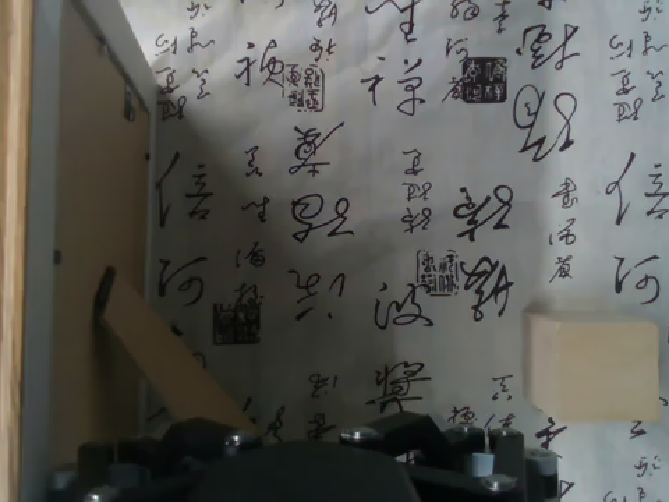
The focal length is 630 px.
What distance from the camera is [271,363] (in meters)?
0.422

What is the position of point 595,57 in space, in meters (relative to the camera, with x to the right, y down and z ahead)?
(0.176, -0.130, 0.433)

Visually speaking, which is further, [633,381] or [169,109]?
[169,109]

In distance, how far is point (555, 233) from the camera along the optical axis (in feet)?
1.413

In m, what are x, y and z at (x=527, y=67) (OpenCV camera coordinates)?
(0.130, -0.124, 0.430)

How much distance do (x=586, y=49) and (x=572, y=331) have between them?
0.635ft

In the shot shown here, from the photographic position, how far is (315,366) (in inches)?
16.69

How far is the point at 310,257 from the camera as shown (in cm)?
42.2

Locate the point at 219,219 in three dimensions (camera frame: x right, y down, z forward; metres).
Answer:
(-0.077, -0.021, 0.419)

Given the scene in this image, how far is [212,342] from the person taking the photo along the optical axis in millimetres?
419

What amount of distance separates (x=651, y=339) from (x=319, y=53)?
0.272 metres

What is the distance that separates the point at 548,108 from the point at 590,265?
11.0cm

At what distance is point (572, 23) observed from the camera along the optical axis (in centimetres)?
43.1

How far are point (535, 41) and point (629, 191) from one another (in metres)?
0.119

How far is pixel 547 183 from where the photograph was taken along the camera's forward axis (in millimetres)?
430

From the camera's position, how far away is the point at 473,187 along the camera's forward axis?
42.7 centimetres

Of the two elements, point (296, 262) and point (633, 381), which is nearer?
point (633, 381)

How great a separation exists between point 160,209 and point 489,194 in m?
0.221

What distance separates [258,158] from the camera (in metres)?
0.421

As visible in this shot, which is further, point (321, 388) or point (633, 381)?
point (321, 388)

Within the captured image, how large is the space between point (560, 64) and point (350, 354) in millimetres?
242
